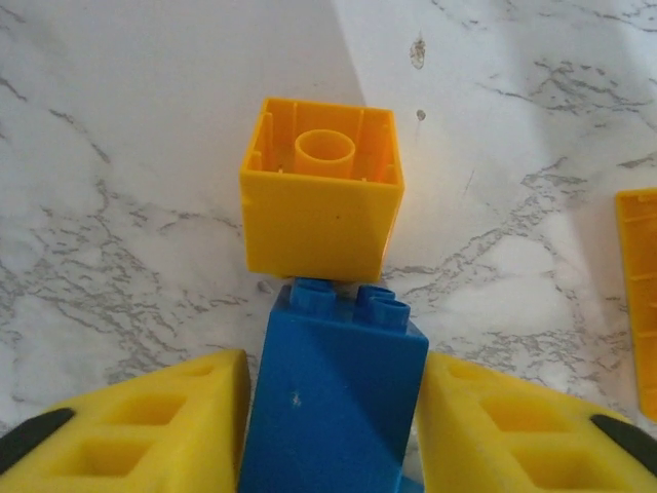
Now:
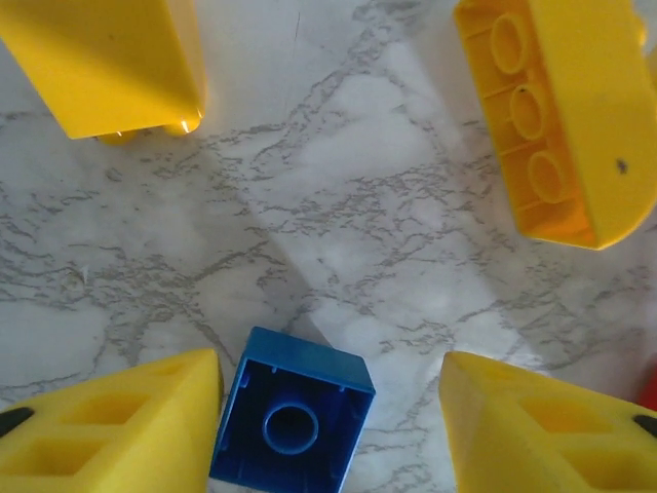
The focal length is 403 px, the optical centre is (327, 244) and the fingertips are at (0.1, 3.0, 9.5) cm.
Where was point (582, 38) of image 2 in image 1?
out of view
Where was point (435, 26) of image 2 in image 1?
[596, 204]
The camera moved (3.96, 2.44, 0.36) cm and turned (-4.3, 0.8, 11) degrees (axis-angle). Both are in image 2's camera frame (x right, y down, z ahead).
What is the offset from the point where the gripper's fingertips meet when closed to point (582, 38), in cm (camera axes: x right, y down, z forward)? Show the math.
Same point in image 1: out of view, so can't triangulate
Depth ~ 7.7 cm
Right of the camera = (x - centre x) * depth / focal length = (582 - 327) * 7.7 / 403 = 4.9 cm
Down from the camera = (y - centre y) * depth / focal length = (38 - 244) * 7.7 / 403 = -3.9 cm
From the fingertips = (right, down, depth) - fingertips = (4.9, -3.9, 7.7) - (0.1, 3.0, 9.5) = (4.8, -6.9, -1.8) cm
Is that point where the fingertips would close? no
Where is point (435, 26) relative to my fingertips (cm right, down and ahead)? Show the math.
Same point in image 1: (596, 204)
Lens distortion: small
Without the rotation = (596, 204) rotated by (4.3, -0.8, -11) degrees = (576, 123)
Parallax in x = 576 - 435 = 141 px
Pixels from centre = 576 - 327 = 249 px
Depth = (focal length * move right - pixels from centre * move ahead) / parallax = (403 * 3.96 - 249 * 0.36) / 141 = (1595.88 - 89.64) / 141 = 1506.24 / 141 = 10.7 cm
Right of the camera = (x - centre x) * depth / focal length = (435 - 327) * 10.7 / 403 = 2.9 cm
Down from the camera = (y - centre y) * depth / focal length = (26 - 244) * 10.7 / 403 = -5.8 cm
From the fingertips = (right, down, depth) - fingertips = (2.9, -5.8, 10.7) - (0.1, 3.0, 9.5) = (2.8, -8.8, 1.2) cm
Is that point where the fingertips would close? no
